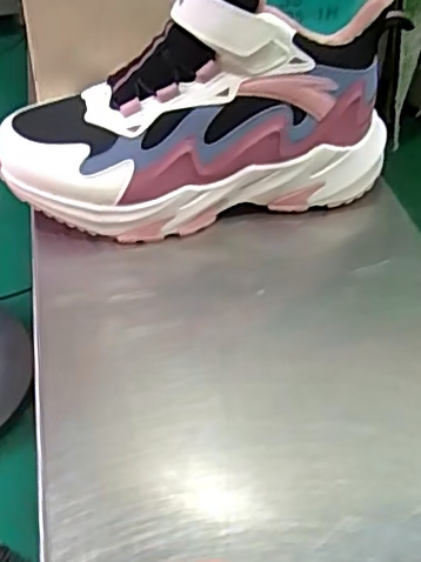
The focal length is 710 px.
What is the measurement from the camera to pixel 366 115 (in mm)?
438

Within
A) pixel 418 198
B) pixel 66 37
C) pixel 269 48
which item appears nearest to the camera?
pixel 269 48

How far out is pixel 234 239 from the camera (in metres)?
0.46

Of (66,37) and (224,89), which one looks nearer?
(224,89)

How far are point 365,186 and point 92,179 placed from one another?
0.17m

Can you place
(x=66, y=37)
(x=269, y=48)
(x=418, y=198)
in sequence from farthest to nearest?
(x=418, y=198), (x=66, y=37), (x=269, y=48)

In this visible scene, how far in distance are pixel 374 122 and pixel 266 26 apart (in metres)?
0.11

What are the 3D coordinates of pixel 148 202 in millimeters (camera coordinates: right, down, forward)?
(-37, -47, 418)

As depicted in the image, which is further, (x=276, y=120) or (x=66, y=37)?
(x=66, y=37)

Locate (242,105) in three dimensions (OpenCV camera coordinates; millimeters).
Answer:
(18, -101, 408)

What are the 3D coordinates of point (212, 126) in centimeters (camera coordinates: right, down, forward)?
(0.1, -9.0, 41.0)

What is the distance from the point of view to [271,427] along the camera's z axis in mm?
354

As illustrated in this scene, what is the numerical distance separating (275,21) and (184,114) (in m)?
0.07

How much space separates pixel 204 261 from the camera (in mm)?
456

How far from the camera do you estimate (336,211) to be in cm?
46.3

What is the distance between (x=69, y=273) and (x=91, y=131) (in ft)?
0.30

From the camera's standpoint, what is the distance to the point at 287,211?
1.483 feet

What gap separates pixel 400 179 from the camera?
0.51 meters

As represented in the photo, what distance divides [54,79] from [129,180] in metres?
0.11

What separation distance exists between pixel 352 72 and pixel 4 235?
6.045 ft

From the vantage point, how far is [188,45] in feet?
1.29

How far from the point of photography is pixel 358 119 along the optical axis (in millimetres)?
432

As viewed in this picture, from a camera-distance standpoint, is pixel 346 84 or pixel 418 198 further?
pixel 418 198
